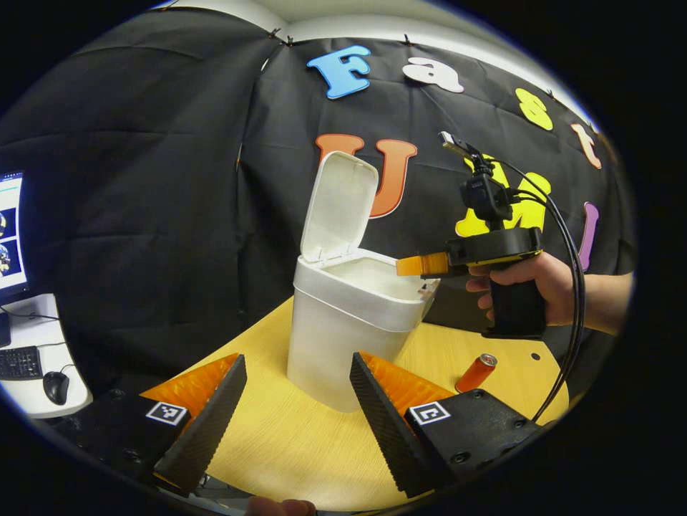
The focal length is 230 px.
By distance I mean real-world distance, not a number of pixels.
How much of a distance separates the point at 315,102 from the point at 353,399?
36.70 inches

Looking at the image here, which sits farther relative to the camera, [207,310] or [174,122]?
[207,310]

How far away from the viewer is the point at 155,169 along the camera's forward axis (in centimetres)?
43.6

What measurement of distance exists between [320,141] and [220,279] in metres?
0.635

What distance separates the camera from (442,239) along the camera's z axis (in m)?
0.624

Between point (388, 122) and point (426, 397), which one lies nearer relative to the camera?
point (426, 397)

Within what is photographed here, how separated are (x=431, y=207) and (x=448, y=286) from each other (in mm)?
268

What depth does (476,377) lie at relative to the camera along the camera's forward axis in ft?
1.221

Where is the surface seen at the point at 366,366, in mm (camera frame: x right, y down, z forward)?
(16, 72, 122)

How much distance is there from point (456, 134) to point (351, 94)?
0.378 meters

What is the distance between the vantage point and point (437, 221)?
0.619 m

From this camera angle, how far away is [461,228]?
600mm

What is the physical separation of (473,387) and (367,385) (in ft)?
1.516

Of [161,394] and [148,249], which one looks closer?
[161,394]

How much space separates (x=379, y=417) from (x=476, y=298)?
686mm

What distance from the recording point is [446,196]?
1.963 feet

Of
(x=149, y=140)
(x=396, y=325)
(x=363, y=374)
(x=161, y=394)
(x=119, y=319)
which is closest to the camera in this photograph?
(x=161, y=394)

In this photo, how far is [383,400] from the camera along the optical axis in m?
0.086

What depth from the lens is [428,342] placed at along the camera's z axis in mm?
610

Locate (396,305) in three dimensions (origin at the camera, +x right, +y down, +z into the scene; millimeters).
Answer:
(58, 57, 237)

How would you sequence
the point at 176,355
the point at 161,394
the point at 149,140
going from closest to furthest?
the point at 161,394
the point at 149,140
the point at 176,355

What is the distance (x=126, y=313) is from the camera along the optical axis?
0.453 metres

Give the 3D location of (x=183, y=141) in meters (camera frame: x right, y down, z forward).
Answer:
(-0.450, -0.404, 0.471)
